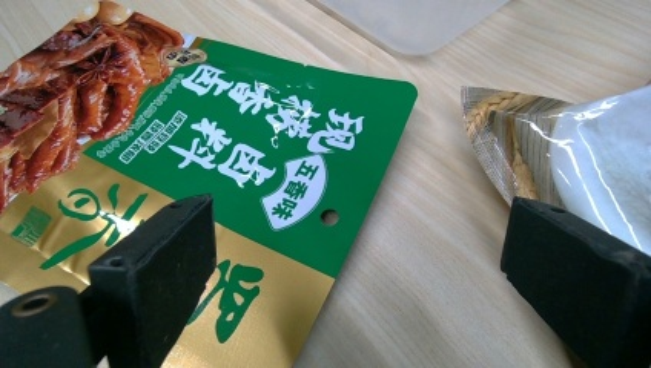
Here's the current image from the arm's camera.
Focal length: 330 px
farther object (pixel 115,31 | pixel 97,135)	pixel 115,31
pixel 52,175 behind pixel 212,307 (depth)	2 centimetres
the large snack bag located at 231,138 depth (from camera)	16 centimetres
distance camera to pixel 178,293	7 centimetres
